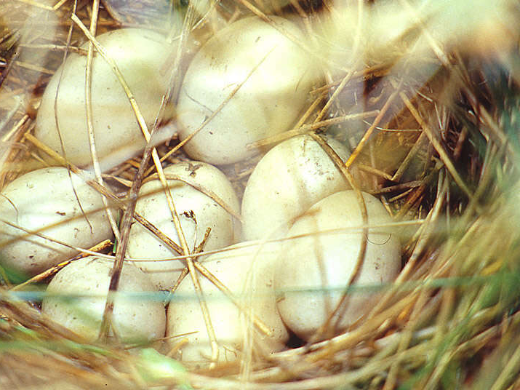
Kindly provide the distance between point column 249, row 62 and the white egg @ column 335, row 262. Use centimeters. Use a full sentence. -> A straight line from point column 249, row 62 to the white egg @ column 335, row 262 would be 6.6 cm long.
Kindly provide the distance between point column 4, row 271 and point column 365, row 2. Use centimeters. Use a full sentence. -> A straight line from point column 4, row 271 to point column 365, row 2 would be 13.3 cm long.
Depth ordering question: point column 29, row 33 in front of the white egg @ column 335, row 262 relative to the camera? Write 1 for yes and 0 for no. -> 0
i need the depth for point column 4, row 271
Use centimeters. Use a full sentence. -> Relative to the camera, point column 4, row 271 sits at a depth of 22.6 cm.
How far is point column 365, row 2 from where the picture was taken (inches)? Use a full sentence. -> Measured from the camera, point column 365, row 2 is 8.9 in away.
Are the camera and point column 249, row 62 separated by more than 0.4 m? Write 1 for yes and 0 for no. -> 0
